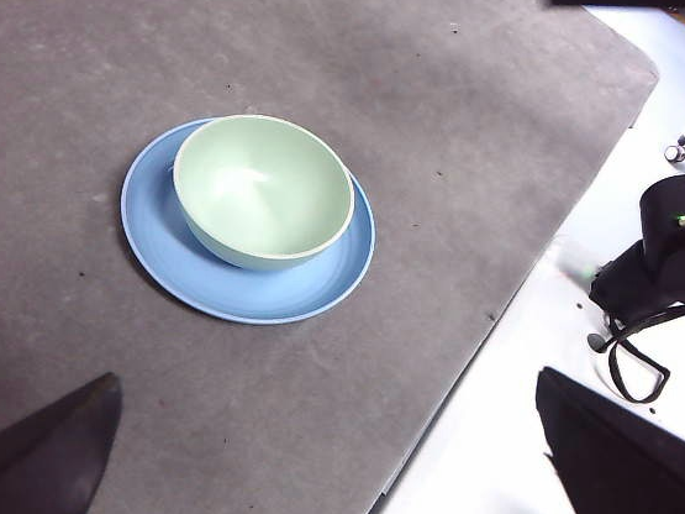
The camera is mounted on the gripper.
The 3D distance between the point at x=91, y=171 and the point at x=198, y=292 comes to 14.0 cm.
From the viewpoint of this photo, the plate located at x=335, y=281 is 44.9 cm away.
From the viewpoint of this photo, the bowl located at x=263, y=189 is 47.4 cm away.
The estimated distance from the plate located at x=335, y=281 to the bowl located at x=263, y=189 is 10.1 cm.
